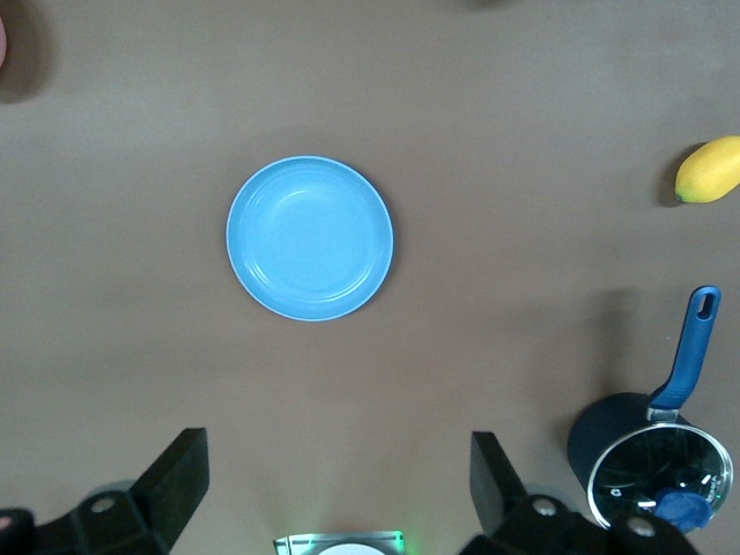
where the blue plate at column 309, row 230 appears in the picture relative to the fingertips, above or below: Above.
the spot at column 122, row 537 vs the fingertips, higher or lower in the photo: Lower.
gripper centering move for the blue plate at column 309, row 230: 6 centimeters left / 7 centimeters up.
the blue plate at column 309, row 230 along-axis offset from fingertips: 40 centimeters.
